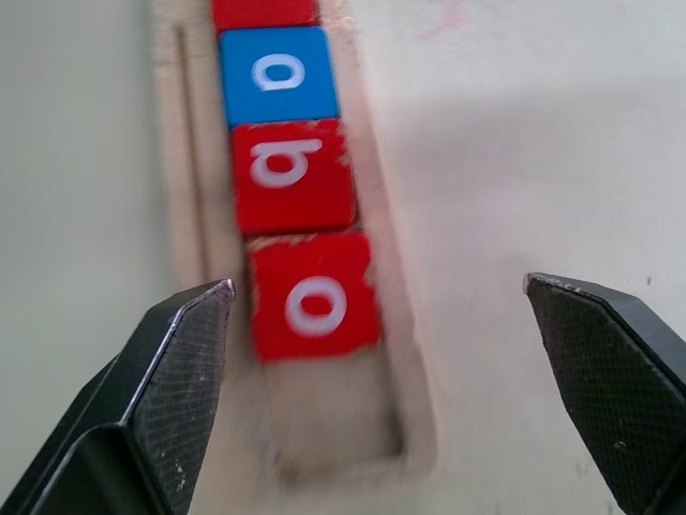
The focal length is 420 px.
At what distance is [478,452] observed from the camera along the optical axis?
104 mm

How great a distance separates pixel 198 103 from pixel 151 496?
0.326 ft

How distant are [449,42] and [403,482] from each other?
0.429 ft

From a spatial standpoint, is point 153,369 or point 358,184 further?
point 358,184

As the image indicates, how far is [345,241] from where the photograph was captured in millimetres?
109

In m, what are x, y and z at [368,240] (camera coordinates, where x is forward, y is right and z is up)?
(0.110, 0.008, 0.004)

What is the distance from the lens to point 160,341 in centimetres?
6.7

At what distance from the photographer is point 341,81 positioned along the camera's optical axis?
12.7cm

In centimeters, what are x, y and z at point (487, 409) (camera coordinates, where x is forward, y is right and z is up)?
(10.7, 3.8, -3.9)

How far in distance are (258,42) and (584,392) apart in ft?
0.390

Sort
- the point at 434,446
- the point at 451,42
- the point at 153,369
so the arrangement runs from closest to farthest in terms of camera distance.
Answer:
1. the point at 153,369
2. the point at 434,446
3. the point at 451,42

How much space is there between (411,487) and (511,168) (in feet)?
0.303

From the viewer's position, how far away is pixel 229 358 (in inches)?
4.15

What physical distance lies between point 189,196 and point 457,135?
3.15 inches

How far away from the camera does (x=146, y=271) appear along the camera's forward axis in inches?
4.40

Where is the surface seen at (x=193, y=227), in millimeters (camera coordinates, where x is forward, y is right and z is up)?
(112, -38, 8)

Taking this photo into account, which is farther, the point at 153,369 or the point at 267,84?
the point at 267,84

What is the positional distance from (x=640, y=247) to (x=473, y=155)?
0.181 feet

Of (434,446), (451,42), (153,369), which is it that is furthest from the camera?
(451,42)

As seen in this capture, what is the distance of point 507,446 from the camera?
104 millimetres

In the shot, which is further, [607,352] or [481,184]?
[481,184]

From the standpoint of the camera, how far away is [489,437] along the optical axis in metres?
0.105

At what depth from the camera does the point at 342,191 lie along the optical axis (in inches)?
4.39
